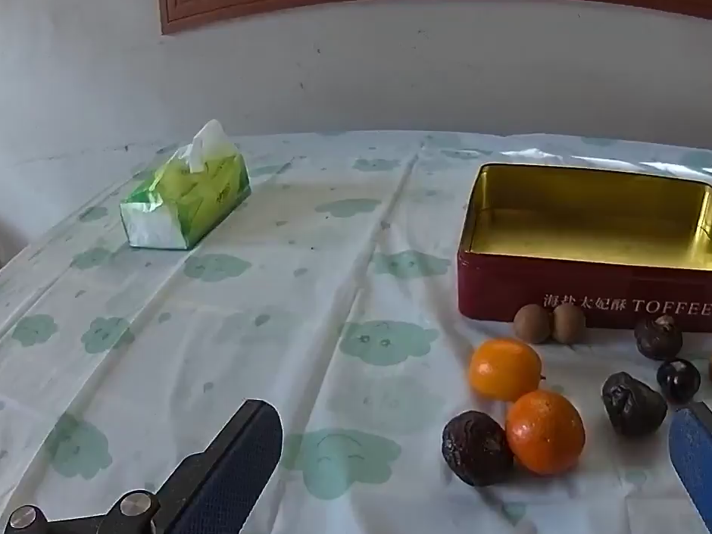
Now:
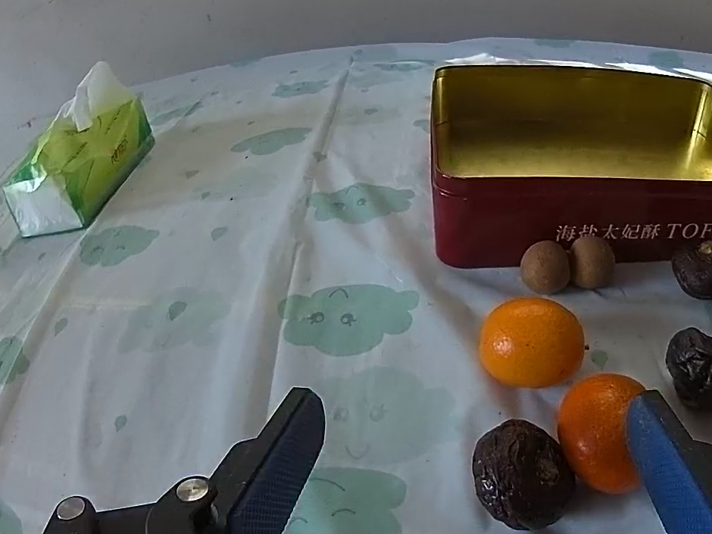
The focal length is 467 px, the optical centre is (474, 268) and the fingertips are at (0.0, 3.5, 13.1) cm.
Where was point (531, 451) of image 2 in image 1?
[481, 429]
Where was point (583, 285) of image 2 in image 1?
[559, 340]
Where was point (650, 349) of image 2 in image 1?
[599, 389]
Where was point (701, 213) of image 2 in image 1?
[671, 294]
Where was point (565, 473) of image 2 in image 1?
[505, 452]
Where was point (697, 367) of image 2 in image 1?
[617, 398]
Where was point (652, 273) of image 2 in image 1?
[618, 337]
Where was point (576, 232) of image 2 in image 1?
[558, 301]
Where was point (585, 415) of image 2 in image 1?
[519, 411]
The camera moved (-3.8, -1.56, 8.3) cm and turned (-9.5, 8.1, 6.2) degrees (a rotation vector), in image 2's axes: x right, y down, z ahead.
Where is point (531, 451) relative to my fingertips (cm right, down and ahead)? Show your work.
Same point in image 1: (481, 429)
Lens distortion: small
Without the rotation = (481, 429) rotated by (9.5, -8.1, -6.2) degrees = (428, 349)
Parallax in x = 428 - 531 = -103 px
Pixels from centre = 428 - 474 = -46 px
Depth = (focal length * move right - pixels from centre * move ahead) / parallax = (467 * (-3.8) - (-46) * 8.3) / (-103) = (-1774.6 - (-381.8)) / (-103) = -1392.8 / (-103) = 13.5 cm
Right of the camera ≈ 1.7 cm
Down from the camera ≈ 5.6 cm
From the fingertips = (right, down, depth) - fingertips = (1.7, 5.6, 13.5) - (0.0, 3.5, 13.1) = (1.7, 2.1, 0.4) cm
Would closing now pinch that exact spot? no
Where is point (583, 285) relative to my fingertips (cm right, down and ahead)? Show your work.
Same point in image 1: (559, 340)
Lens distortion: small
Without the rotation = (559, 340) rotated by (9.5, -8.1, -6.2) degrees = (494, 256)
Parallax in x = 494 - 583 = -89 px
Pixels from centre = 494 - 474 = 20 px
Depth = (focal length * move right - pixels from centre * move ahead) / parallax = (467 * (-3.8) - 20 * 8.3) / (-89) = (-1774.6 - 166) / (-89) = -1940.6 / (-89) = 21.8 cm
Right of the camera = (x - centre x) * depth / focal length = (583 - 474) * 21.8 / 467 = 5.1 cm
Down from the camera = (y - centre y) * depth / focal length = (285 - 268) * 21.8 / 467 = 0.8 cm
From the fingertips = (right, down, depth) - fingertips = (5.1, 0.8, 21.8) - (0.0, 3.5, 13.1) = (5.1, -2.7, 8.7) cm
Would closing now pinch that exact spot? no
